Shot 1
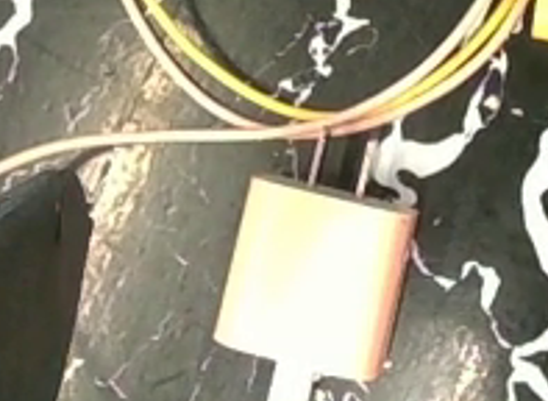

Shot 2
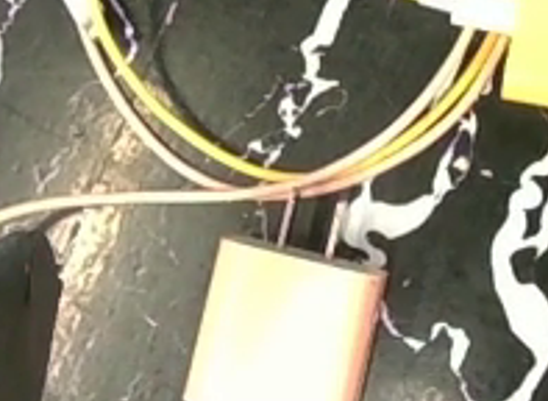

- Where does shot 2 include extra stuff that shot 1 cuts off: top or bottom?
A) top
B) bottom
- A
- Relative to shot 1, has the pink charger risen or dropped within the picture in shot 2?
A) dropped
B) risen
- A
